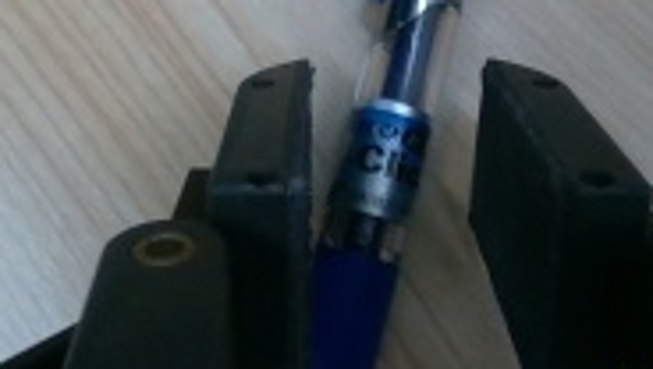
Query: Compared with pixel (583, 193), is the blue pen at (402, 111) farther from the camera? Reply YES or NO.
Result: YES.
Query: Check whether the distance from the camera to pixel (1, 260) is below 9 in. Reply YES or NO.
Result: YES.
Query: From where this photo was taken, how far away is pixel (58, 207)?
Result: 11.1 cm.
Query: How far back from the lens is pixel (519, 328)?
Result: 8.4 cm.
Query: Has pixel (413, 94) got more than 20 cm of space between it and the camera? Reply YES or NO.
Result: NO.
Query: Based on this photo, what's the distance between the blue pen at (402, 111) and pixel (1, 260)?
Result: 6.0 cm.
